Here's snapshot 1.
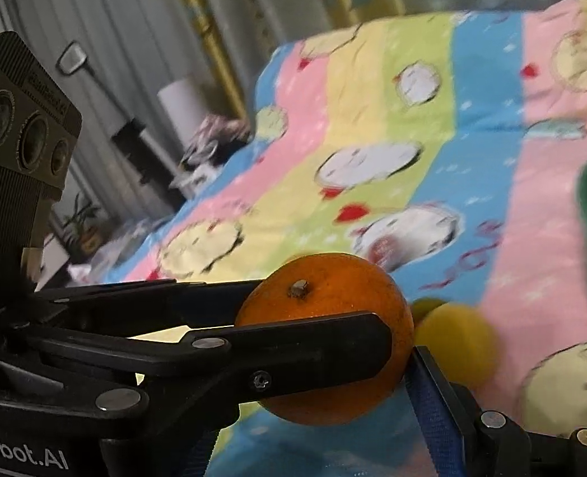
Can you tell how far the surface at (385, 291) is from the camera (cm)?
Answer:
roughly 10.7 centimetres
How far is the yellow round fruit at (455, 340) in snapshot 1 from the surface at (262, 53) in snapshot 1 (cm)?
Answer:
roughly 115.3 centimetres
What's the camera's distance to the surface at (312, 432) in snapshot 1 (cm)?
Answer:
roughly 20.0 centimetres
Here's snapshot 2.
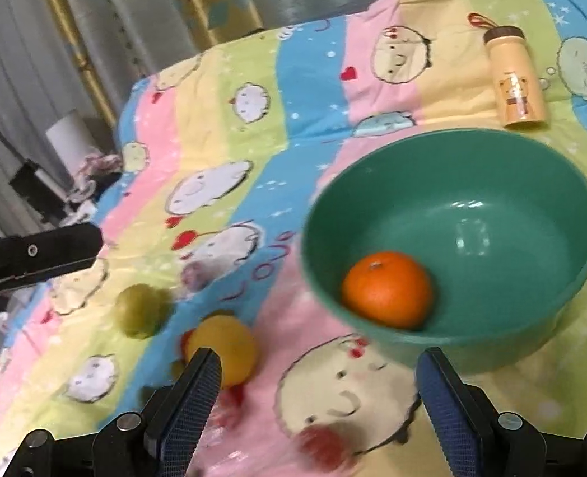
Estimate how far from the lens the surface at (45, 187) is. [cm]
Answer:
roughly 124.0 centimetres
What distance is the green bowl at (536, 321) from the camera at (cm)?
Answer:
roughly 12.5 centimetres
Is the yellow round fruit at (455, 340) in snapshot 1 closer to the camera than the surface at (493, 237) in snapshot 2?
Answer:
yes
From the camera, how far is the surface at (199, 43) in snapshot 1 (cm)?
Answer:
roughly 120.7 centimetres
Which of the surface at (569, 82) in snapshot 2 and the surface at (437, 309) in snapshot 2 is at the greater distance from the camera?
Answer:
the surface at (569, 82) in snapshot 2
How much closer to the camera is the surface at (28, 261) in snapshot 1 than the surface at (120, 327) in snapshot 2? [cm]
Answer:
22.3 centimetres
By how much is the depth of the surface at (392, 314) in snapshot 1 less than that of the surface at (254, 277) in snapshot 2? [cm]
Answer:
24.6 centimetres
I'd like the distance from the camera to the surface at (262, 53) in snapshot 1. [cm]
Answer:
roughly 107.0 centimetres
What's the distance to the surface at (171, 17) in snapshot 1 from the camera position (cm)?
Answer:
roughly 116.5 centimetres
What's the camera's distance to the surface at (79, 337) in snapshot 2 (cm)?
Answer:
roughly 39.4 centimetres
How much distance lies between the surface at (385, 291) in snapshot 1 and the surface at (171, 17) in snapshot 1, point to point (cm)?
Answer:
roughly 152.1 centimetres
